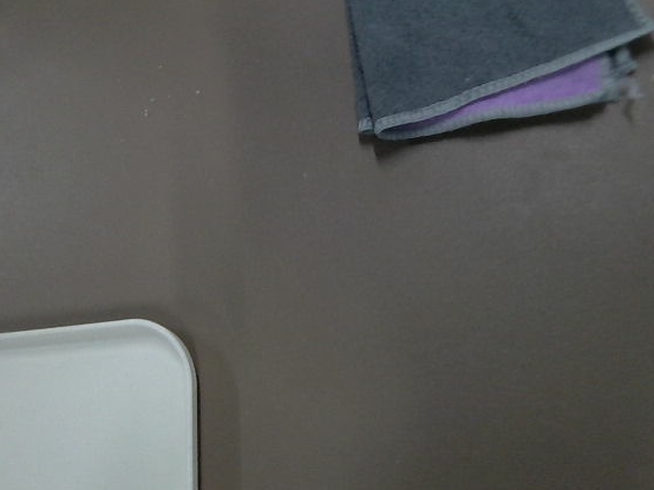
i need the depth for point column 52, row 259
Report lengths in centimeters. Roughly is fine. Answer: 32 cm
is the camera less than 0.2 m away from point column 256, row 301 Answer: Nope
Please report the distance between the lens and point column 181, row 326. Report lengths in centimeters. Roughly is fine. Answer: 28 cm
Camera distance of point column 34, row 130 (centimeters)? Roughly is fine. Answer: 34 cm
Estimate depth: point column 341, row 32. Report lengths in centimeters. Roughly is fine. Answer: 29 cm
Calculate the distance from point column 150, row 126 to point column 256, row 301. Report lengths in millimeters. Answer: 125 mm
